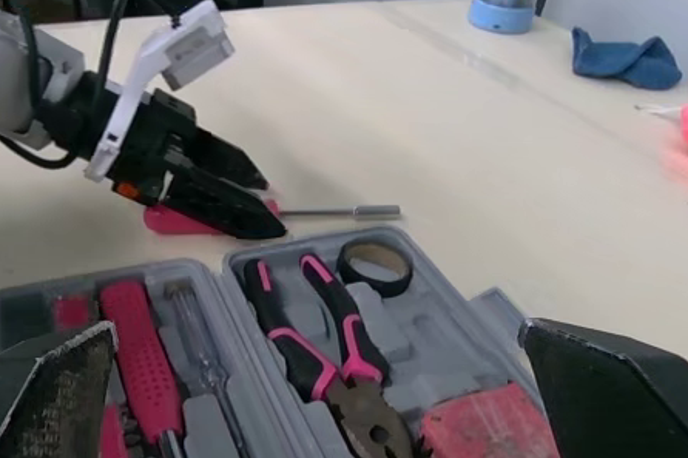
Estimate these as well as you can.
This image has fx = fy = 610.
If the column index for the black tape roll seen at x=369, y=250 were accidentally copied from the pink ribbed handle seen at x=145, y=372, would it be too large or too small, with columns numbered left to right? too small
Taking x to grow rightward, would the offset dx = x_centre - x_object for the pink ribbed handle seen at x=145, y=372 be negative or positive? positive
